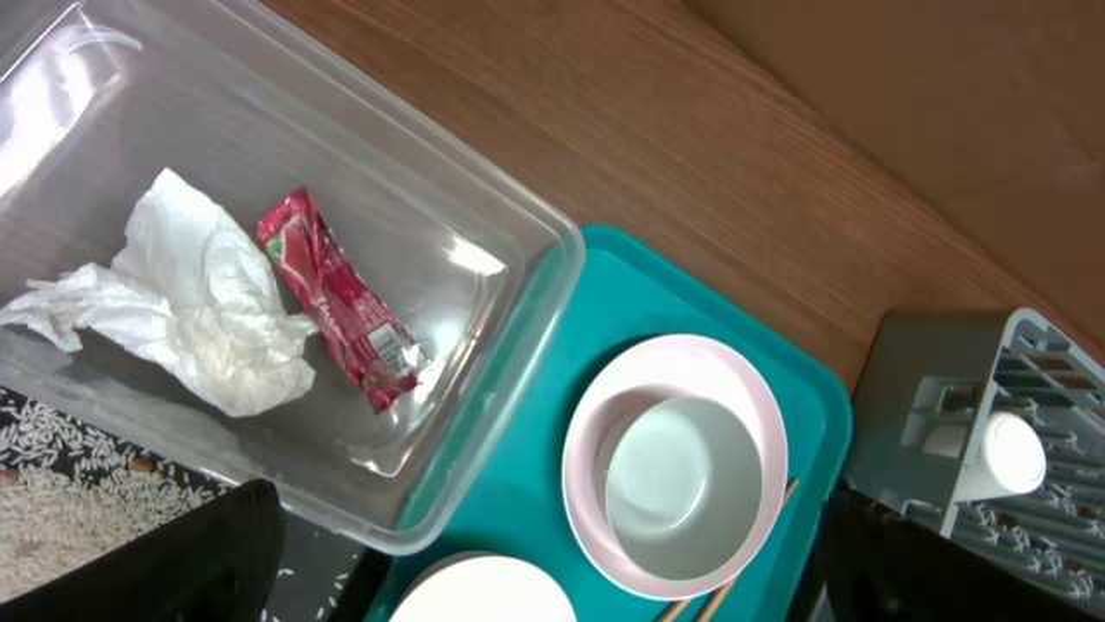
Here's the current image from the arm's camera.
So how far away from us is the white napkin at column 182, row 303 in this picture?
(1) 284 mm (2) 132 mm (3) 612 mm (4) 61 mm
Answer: 1
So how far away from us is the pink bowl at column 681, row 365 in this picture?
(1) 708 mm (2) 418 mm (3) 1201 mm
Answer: 2
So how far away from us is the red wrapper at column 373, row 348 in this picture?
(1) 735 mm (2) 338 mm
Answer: 2
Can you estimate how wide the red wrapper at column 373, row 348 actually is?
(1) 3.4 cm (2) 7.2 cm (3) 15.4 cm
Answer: 1
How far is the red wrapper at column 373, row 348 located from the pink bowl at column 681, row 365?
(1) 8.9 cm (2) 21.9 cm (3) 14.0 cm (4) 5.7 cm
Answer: 2
